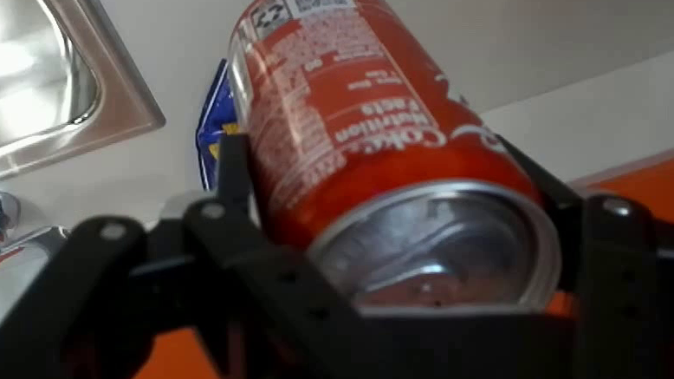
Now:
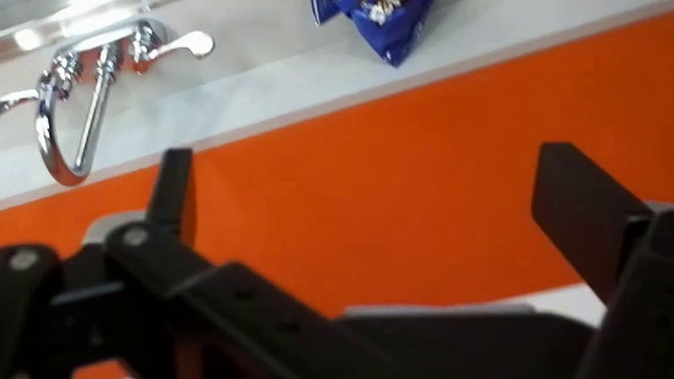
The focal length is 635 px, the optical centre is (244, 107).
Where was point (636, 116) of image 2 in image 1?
hidden
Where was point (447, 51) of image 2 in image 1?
hidden
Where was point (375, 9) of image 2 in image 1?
hidden
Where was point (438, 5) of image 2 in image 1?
hidden
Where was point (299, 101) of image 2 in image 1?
hidden
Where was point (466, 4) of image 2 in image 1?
hidden
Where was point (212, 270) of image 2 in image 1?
on the gripper
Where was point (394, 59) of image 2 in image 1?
hidden
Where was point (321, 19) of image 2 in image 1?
hidden
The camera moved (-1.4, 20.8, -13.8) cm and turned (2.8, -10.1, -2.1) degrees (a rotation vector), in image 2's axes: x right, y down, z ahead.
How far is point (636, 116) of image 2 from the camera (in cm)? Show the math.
In image 1: hidden, so can't triangulate
Estimated depth ≈ 57.6 cm
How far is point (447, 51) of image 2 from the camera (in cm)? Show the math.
In image 1: hidden, so can't triangulate
Estimated depth ≈ 70.6 cm
